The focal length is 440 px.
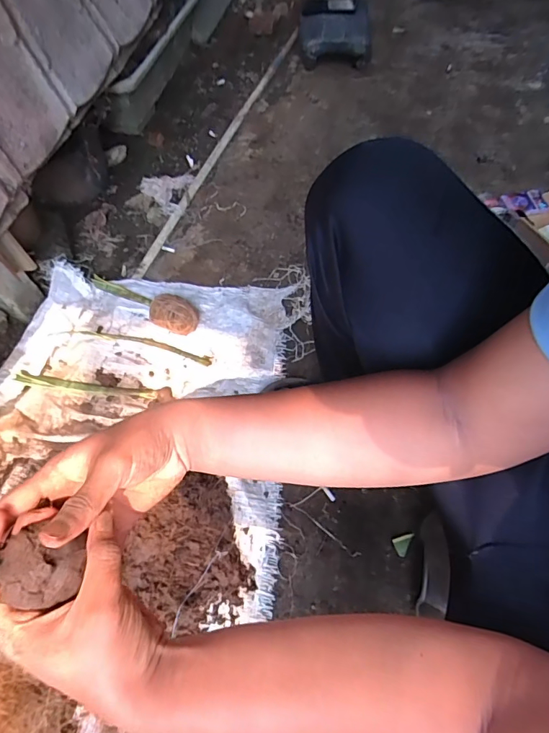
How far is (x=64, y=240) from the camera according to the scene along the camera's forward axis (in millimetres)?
964

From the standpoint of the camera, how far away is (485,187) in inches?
39.59

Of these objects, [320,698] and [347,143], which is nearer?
[320,698]

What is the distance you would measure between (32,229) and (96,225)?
163mm

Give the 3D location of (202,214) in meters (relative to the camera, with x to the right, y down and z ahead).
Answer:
(-0.172, -0.363, 1.046)

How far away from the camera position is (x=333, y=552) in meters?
0.688

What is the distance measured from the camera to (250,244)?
3.298ft

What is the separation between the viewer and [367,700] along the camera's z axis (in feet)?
0.934

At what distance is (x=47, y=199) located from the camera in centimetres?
105.5

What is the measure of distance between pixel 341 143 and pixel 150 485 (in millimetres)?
1121

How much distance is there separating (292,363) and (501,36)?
125.0cm

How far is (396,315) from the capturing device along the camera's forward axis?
15.59 inches

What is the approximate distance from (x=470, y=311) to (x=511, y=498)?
0.559 feet

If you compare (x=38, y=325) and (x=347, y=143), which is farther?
(x=347, y=143)

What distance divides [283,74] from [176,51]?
1.024ft

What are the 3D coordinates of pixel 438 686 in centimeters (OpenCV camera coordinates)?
(10.7, 20.9, 28.6)

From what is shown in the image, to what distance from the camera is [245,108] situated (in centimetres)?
120.9

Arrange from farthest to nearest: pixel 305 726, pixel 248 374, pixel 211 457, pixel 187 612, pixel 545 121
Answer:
1. pixel 545 121
2. pixel 248 374
3. pixel 187 612
4. pixel 211 457
5. pixel 305 726

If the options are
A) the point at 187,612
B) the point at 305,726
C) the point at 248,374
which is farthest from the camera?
the point at 248,374

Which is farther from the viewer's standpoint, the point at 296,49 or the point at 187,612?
the point at 296,49

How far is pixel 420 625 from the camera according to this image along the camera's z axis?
32.4 cm

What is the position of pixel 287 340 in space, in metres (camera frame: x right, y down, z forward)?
(0.026, -0.052, 0.867)
